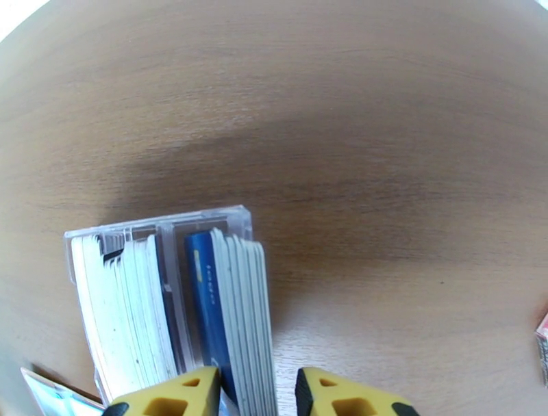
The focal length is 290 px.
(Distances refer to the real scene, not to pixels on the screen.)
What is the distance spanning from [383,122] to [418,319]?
0.115 meters

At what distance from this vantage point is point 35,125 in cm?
17.2

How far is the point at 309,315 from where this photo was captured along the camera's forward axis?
0.152m

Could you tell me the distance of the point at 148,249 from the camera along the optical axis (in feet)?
0.300

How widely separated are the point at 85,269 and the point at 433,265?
173 millimetres

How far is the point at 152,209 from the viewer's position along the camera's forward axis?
0.160 meters

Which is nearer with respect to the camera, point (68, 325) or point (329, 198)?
point (329, 198)

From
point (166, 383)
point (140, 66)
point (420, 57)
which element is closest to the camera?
point (166, 383)

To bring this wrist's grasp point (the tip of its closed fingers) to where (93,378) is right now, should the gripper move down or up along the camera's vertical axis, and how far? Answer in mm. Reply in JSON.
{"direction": "down", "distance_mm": 74}

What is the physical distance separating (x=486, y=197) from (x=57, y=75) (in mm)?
341

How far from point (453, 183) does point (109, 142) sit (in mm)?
215

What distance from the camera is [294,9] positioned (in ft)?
0.478

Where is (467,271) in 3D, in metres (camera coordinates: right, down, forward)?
(0.119, 0.027, 0.140)

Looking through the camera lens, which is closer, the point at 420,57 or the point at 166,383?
the point at 166,383

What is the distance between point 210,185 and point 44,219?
0.480 feet

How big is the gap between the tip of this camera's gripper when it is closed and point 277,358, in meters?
0.070

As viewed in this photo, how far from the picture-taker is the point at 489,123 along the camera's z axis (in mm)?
134

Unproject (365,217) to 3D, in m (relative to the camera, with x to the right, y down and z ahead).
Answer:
(0.051, -0.005, 0.146)

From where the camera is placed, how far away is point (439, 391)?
0.144 metres

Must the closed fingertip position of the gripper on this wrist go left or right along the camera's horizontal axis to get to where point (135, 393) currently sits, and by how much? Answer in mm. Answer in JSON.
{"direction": "left", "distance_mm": 40}

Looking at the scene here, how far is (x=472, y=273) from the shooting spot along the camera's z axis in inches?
5.49

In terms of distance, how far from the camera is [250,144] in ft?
0.498

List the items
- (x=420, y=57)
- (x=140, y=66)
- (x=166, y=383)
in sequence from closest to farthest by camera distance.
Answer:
1. (x=166, y=383)
2. (x=420, y=57)
3. (x=140, y=66)

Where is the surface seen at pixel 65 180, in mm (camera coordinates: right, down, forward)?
(-148, -33, 168)

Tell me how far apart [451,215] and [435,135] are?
0.155 feet

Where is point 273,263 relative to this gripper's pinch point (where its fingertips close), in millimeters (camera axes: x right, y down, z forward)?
(0, -29, 63)

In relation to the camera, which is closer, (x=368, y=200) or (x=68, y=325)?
(x=368, y=200)
